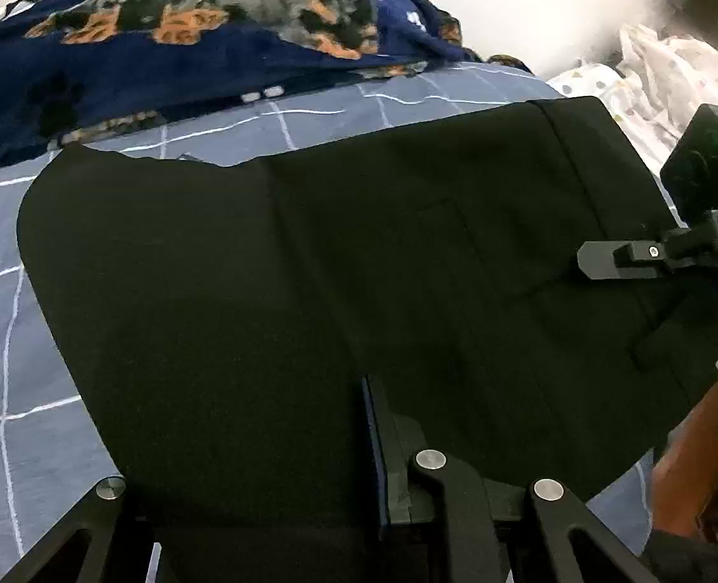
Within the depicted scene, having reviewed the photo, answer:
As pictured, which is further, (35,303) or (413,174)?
(35,303)

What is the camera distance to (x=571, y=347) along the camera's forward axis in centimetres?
14.4

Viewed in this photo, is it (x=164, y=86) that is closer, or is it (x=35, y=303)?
(x=35, y=303)

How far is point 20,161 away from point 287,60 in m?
0.31

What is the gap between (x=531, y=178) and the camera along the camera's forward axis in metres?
0.16

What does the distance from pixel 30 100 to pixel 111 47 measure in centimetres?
10.0

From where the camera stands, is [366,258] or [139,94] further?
[139,94]

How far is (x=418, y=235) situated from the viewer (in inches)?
6.25

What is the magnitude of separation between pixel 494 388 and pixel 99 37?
44.3cm

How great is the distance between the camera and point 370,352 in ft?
0.43

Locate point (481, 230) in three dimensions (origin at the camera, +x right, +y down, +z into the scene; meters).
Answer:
(0.053, -0.026, 0.161)

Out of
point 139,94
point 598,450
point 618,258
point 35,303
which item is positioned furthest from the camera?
point 139,94

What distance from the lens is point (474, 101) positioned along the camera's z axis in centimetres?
48.1

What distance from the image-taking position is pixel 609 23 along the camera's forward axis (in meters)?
0.75

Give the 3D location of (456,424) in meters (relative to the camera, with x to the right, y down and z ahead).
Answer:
(0.034, 0.046, 0.126)

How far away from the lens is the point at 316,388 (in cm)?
11.4

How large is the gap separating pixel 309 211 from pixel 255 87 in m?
0.29

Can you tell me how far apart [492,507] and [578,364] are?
3.82 inches

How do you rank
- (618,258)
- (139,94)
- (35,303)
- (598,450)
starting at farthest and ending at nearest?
(139,94)
(35,303)
(618,258)
(598,450)

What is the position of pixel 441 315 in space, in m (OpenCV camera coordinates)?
(0.032, 0.009, 0.145)

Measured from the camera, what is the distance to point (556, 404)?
0.13 m

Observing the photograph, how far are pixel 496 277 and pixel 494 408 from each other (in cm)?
5.4

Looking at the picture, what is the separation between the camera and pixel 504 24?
0.66m
